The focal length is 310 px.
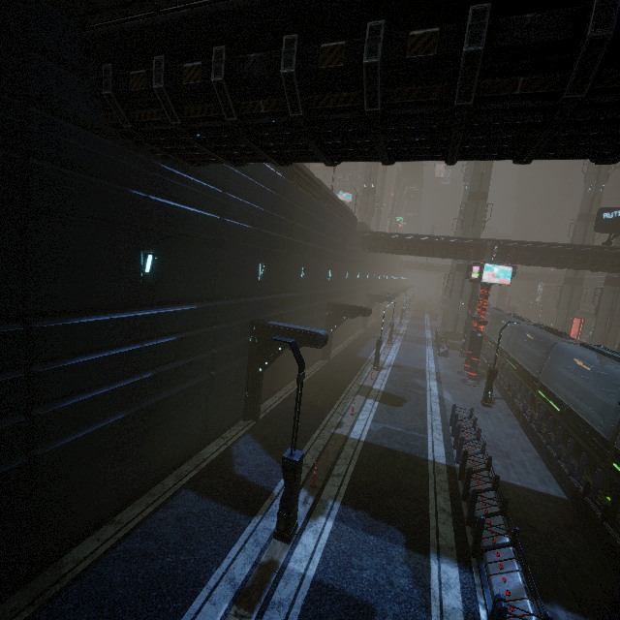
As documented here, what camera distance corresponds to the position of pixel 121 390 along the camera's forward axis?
331 inches

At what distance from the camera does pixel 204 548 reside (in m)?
8.21

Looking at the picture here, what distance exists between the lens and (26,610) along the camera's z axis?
21.1 ft

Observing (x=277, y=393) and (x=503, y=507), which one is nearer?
(x=503, y=507)

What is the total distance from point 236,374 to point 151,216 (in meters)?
7.74

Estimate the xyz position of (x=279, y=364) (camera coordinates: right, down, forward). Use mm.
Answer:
(-1846, 3311, 18750)

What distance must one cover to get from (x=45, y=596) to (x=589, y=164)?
63.6 meters

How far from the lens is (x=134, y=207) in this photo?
7957 millimetres

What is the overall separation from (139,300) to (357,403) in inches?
533

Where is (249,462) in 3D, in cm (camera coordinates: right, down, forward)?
(-233, 586, 1191)

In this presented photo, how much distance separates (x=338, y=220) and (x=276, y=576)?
22567mm

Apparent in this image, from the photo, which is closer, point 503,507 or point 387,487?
point 503,507

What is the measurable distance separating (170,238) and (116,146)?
275cm

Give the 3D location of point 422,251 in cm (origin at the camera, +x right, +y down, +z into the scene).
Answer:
(1188, -617, 3262)

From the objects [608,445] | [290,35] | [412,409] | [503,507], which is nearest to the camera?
[290,35]

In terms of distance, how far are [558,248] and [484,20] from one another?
31648 millimetres

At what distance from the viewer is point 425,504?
10711 mm

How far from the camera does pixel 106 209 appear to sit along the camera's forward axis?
729cm

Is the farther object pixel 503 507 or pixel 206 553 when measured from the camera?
pixel 503 507

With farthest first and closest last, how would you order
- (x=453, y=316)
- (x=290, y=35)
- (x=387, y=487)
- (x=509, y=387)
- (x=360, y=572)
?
(x=453, y=316)
(x=509, y=387)
(x=387, y=487)
(x=360, y=572)
(x=290, y=35)

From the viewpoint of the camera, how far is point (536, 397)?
66.0ft

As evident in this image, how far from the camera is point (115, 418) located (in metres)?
8.39

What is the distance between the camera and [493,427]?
17094 mm
